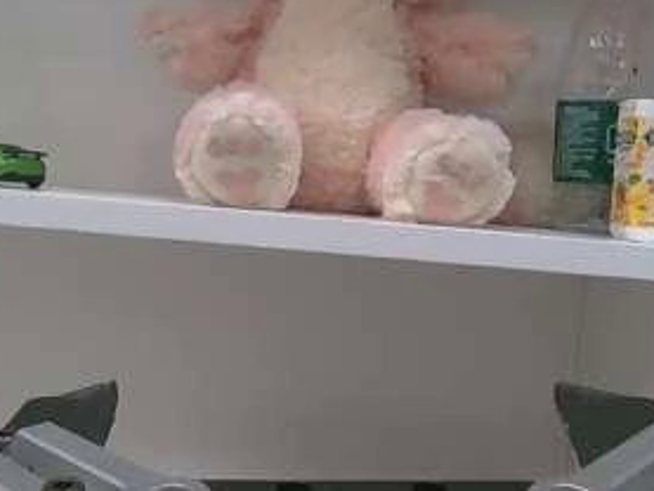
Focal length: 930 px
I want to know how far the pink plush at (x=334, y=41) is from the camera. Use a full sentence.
From where the picture was taken, the pink plush at (x=334, y=41) is about 568 mm away.

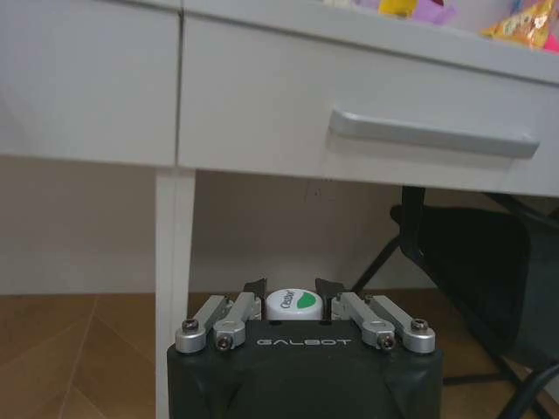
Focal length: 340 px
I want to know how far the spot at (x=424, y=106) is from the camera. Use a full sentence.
From where the picture was taken, the spot at (x=424, y=106) is about 328 mm away.

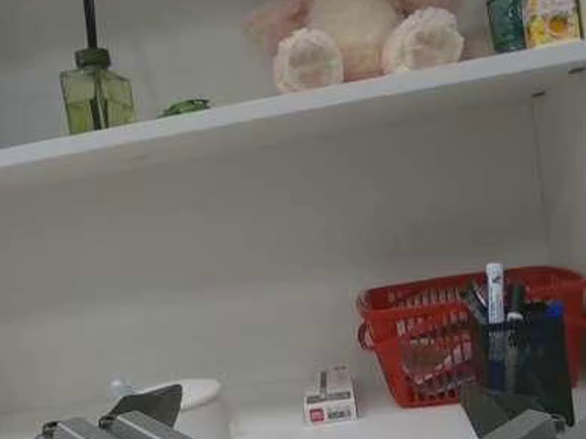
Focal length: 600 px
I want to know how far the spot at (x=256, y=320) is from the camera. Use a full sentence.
From where the picture was taken, the spot at (x=256, y=320) is about 823 mm away.

